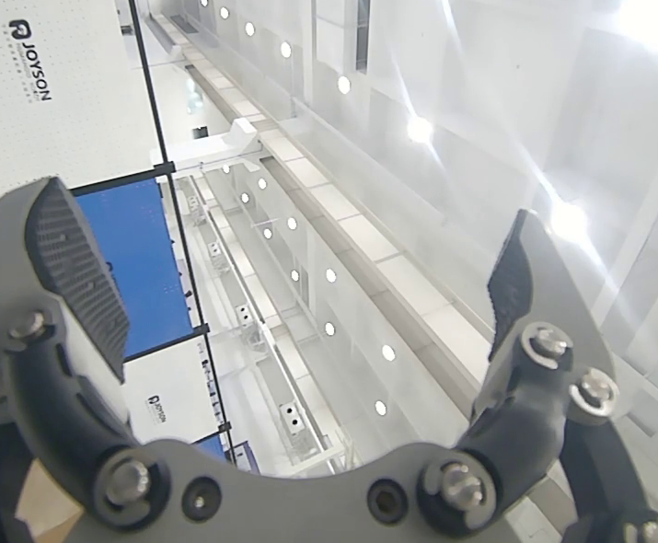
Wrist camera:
what's the gap in depth from the point at (x=640, y=222) to the point at (x=309, y=113)
~306 centimeters
what's the gap in depth from the point at (x=129, y=32) to the point at (x=305, y=416)
~487 centimeters
Depth estimate for the point at (x=287, y=142), please.
~756 centimeters
Where along the depth axis is the point at (x=301, y=366), counting from the camera?
~730 centimeters
Find the distance between the point at (x=337, y=441) and the camera.
~673 centimeters
Please give distance of the point at (x=129, y=32) from the point at (x=287, y=142).
~574 centimeters
Tell me how far it is between the point at (x=305, y=416) and the point at (x=309, y=113).
~463 centimeters
Checking: how far is the point at (x=640, y=222) from the point at (x=337, y=441)?
~474 centimeters
